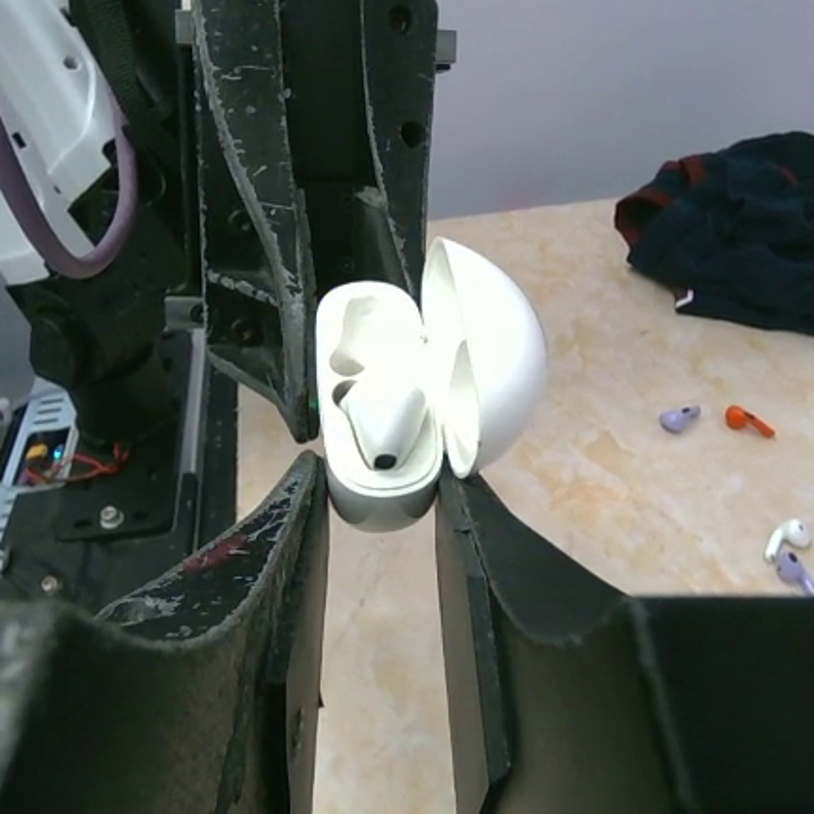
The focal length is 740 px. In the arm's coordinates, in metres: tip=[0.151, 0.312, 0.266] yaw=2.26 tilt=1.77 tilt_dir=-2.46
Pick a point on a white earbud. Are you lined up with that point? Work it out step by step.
White earbud: pixel (383, 407)
Spot straight below the gripper: (392, 468)
Offset right in the image ≈ -0.001 m
Offset up in the image ≈ -0.012 m (measured parallel to the ground, though from here the point appears above the landing spot)
Image right, in the arm's axes = (cos(yaw), sin(yaw)) = (cos(2.26), sin(2.26)) = (-0.636, 0.772)
Image up, in the arm's axes = (-sin(yaw), cos(yaw)) = (-0.772, -0.636)
Move = offset right × image right + offset up × image up = -0.001 × (-0.636, 0.772) + (-0.012) × (-0.772, -0.636) = (0.010, 0.007) m
Target = tip + move = (0.151, 0.312) + (0.010, 0.007) = (0.161, 0.319) m
Length of the move = √(0.010² + 0.007²) = 0.012 m
Lined up (within 0.02 m)? 0.012 < 0.02, so yes
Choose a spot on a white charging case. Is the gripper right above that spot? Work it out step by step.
White charging case: pixel (475, 353)
Spot straight below the gripper: (392, 468)
Offset right in the image ≈ 0.014 m
Offset up in the image ≈ -0.009 m (measured parallel to the ground, though from here the point appears above the landing spot)
Image right, in the arm's axes = (cos(yaw), sin(yaw)) = (cos(2.26), sin(2.26)) = (-0.636, 0.772)
Image up, in the arm's axes = (-sin(yaw), cos(yaw)) = (-0.772, -0.636)
Move = offset right × image right + offset up × image up = 0.014 × (-0.636, 0.772) + (-0.009) × (-0.772, -0.636) = (-0.002, 0.017) m
Target = tip + move = (0.151, 0.312) + (-0.002, 0.017) = (0.149, 0.329) m
Length of the move = √((-0.002)² + 0.017²) = 0.017 m
Lined up (within 0.02 m)? 0.017 < 0.02, so yes
